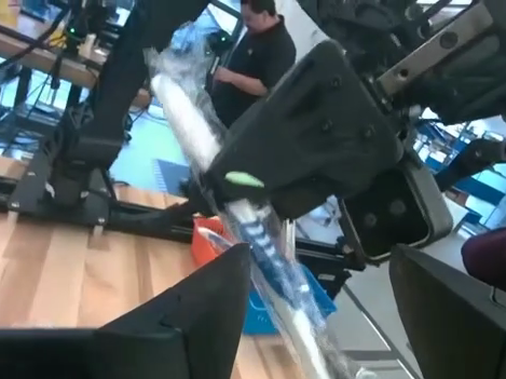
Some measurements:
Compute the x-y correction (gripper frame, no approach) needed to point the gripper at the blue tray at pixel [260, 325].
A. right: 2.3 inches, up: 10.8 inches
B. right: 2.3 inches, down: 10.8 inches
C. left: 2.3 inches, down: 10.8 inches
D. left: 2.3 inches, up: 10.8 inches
C. left: 2.3 inches, down: 10.8 inches
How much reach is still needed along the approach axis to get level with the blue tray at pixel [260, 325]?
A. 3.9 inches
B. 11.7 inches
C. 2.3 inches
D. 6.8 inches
B. 11.7 inches
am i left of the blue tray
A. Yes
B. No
B. No
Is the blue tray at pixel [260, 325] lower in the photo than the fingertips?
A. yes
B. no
A. yes
